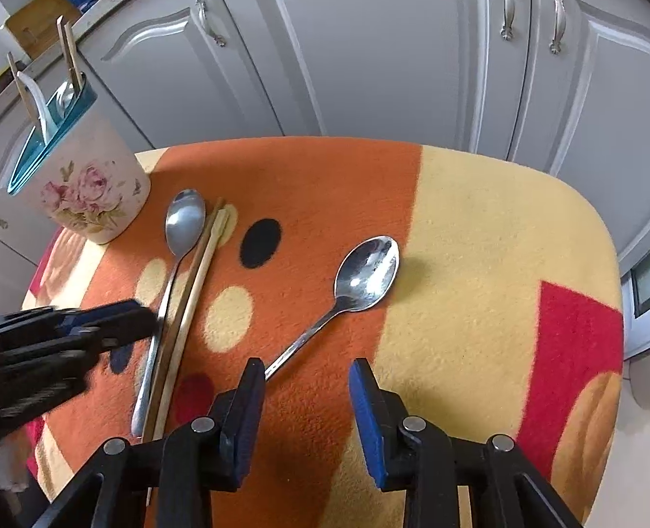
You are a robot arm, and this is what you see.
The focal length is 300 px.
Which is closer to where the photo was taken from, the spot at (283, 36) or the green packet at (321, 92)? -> no green packet visible
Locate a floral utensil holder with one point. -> (90, 189)
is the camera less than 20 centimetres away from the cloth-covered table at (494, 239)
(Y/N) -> Y
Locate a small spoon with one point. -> (367, 268)
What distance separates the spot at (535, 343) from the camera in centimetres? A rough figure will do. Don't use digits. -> twelve centimetres
